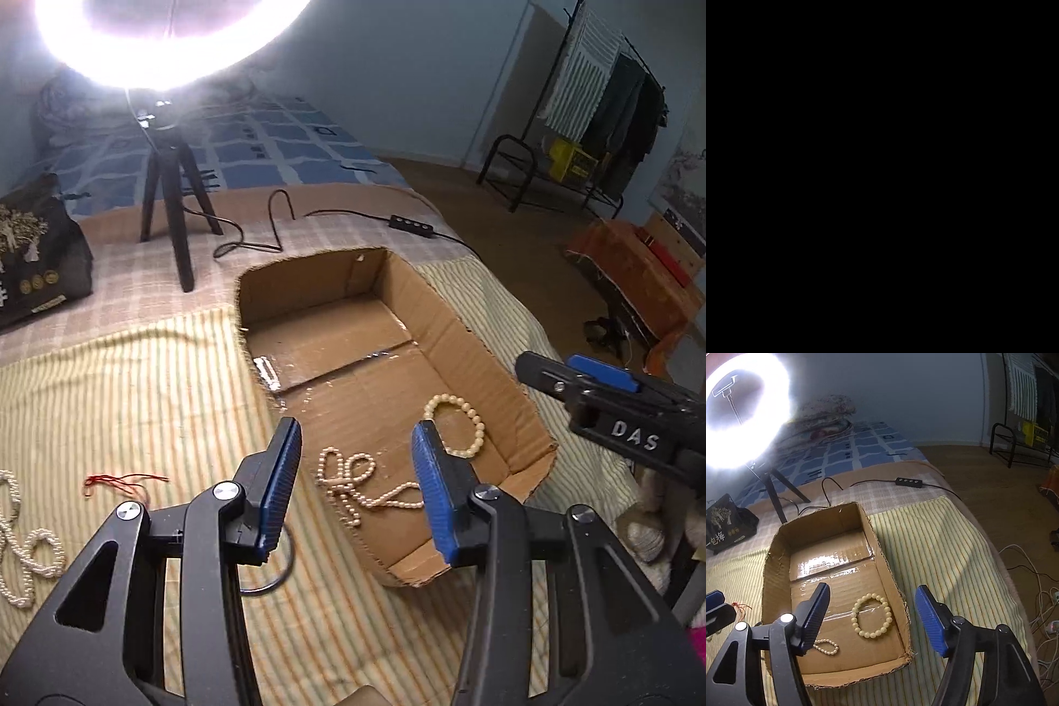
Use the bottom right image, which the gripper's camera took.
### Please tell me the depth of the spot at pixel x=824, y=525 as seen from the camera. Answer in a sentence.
In this image, the depth of the spot at pixel x=824, y=525 is roughly 300 mm.

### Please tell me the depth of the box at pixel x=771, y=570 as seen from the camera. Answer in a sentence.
In this image, the depth of the box at pixel x=771, y=570 is roughly 221 mm.

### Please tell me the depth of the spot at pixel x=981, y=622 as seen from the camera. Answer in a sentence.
In this image, the depth of the spot at pixel x=981, y=622 is roughly 179 mm.

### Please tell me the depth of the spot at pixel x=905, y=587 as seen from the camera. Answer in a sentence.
In this image, the depth of the spot at pixel x=905, y=587 is roughly 234 mm.

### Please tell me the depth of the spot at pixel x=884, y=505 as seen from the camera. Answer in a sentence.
In this image, the depth of the spot at pixel x=884, y=505 is roughly 374 mm.

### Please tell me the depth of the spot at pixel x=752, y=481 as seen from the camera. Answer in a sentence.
In this image, the depth of the spot at pixel x=752, y=481 is roughly 790 mm.

